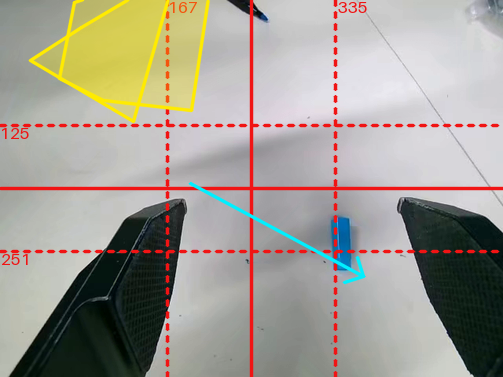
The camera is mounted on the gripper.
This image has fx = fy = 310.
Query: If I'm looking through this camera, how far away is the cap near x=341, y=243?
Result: The cap near x=341, y=243 is at a depth of 19.3 centimetres.
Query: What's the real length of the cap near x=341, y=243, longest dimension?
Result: The span of the cap near x=341, y=243 along its longest direction is 3.5 centimetres.
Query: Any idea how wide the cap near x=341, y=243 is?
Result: The real width of the cap near x=341, y=243 is roughly 1.2 centimetres.
